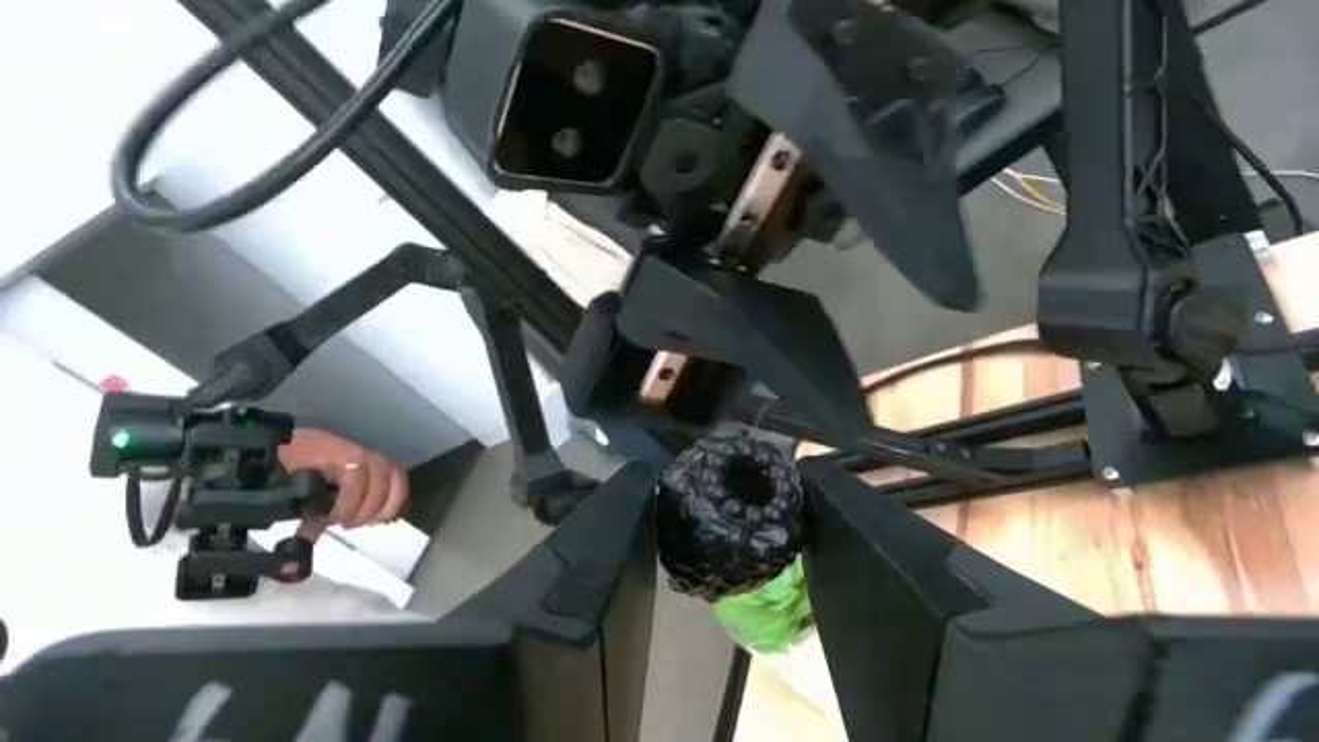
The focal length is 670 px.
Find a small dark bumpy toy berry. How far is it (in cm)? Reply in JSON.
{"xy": [730, 493], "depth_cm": 9.6}
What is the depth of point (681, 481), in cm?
9.7
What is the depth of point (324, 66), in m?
0.442
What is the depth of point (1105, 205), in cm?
36.8
